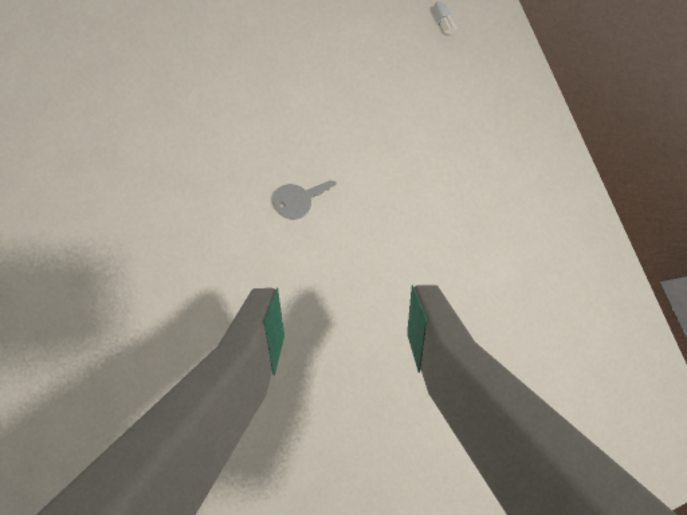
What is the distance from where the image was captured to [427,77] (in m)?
0.290

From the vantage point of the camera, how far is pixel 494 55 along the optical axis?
341 millimetres

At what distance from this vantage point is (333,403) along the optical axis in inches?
6.58

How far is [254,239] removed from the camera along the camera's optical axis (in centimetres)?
18.4

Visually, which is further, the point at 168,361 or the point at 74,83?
the point at 74,83

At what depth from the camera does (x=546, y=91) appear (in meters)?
0.350

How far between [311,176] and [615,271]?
0.294 meters

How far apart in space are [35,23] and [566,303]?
0.426 metres

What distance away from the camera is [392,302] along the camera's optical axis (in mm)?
199

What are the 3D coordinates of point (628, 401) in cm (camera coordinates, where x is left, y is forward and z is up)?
(-22.2, 23.2, -11.2)

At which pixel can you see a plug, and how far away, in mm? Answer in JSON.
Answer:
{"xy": [444, 18], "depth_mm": 318}

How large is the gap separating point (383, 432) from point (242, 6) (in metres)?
0.335

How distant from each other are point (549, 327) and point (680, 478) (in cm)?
14.4

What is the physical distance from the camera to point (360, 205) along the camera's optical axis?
0.711 ft

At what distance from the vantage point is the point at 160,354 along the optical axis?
0.150m

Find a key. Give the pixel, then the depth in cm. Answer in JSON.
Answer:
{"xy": [297, 199], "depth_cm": 19.9}

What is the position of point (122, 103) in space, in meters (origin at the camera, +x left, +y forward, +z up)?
(0.139, 0.188, 0.097)

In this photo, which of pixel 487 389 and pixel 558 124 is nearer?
pixel 487 389

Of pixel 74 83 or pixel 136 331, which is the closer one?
pixel 136 331
